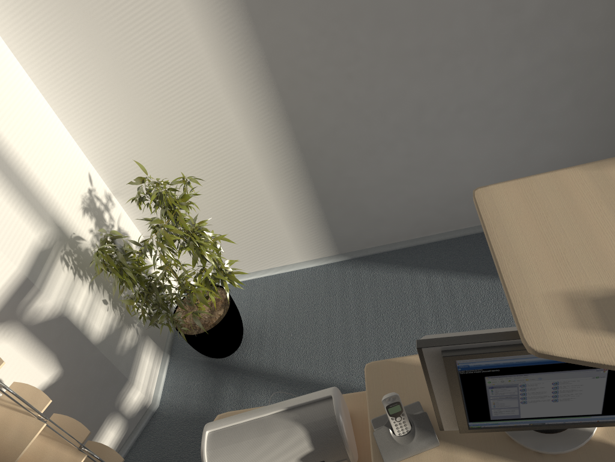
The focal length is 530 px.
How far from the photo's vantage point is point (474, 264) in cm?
286

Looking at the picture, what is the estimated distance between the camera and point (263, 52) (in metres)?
2.32

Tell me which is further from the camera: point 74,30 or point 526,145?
point 526,145

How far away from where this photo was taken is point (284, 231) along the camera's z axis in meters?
3.05

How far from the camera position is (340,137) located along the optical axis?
103 inches

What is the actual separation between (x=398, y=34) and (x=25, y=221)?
5.71 ft

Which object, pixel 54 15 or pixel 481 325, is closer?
pixel 54 15

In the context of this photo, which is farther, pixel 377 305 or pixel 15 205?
pixel 377 305

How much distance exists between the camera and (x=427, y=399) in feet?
4.77

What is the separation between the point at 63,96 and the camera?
2472mm

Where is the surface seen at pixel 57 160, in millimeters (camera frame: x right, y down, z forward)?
(-1161, -328, 2478)

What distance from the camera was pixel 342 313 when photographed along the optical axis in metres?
2.89

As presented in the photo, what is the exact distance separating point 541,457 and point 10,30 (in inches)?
98.1

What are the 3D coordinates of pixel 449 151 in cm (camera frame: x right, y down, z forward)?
(71, -40, 267)

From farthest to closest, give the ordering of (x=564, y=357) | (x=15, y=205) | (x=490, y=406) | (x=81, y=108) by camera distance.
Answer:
(x=81, y=108) → (x=15, y=205) → (x=490, y=406) → (x=564, y=357)

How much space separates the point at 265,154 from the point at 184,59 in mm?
600

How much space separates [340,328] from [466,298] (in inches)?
26.2

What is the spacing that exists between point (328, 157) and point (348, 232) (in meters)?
0.54

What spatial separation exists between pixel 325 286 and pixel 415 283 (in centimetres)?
51

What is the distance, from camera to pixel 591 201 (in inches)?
40.0

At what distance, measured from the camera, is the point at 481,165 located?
2.72 meters

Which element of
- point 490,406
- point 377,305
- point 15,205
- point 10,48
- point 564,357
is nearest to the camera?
point 564,357

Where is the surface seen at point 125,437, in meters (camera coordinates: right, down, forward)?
(-0.92, 1.04, 2.68)
